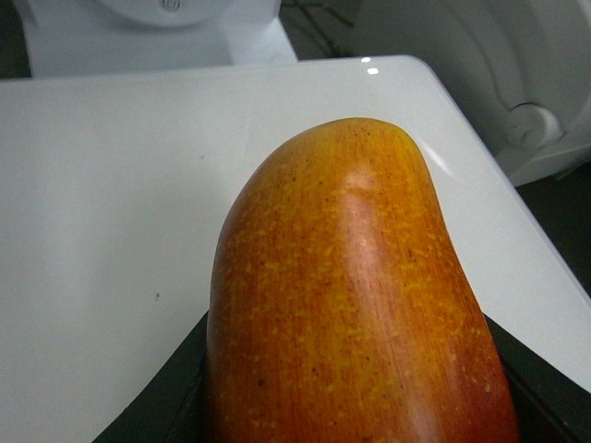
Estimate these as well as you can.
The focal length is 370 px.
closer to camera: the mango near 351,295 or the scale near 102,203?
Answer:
the mango
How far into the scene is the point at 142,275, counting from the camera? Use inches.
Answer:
6.2 in
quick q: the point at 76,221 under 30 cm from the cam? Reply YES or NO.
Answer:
YES
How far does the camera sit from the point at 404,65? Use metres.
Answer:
0.257 m
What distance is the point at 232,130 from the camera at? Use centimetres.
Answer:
20.2 cm
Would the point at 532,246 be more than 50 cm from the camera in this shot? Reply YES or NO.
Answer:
NO
